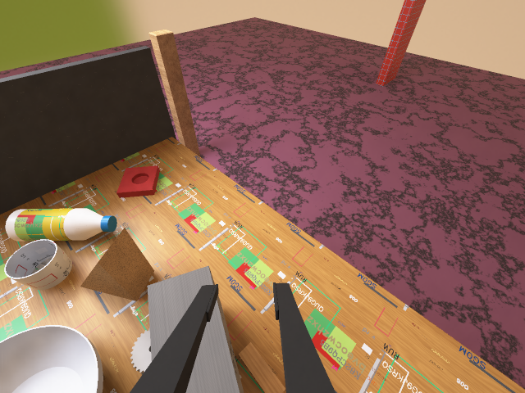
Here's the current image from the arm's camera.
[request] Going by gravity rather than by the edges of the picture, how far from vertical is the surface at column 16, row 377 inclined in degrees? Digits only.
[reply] 60
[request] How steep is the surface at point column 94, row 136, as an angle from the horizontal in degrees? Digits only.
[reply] 90
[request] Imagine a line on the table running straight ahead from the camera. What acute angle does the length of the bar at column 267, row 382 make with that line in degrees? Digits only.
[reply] 42
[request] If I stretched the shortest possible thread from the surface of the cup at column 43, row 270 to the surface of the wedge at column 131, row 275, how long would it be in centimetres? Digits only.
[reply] 3.4
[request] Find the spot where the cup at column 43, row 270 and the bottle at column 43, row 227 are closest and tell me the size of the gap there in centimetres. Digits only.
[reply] 1.7
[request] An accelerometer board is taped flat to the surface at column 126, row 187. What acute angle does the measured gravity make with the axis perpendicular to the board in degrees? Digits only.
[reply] 2
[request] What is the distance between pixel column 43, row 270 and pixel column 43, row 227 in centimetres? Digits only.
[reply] 9.1
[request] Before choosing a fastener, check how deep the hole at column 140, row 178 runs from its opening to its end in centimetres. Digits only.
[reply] 0.9
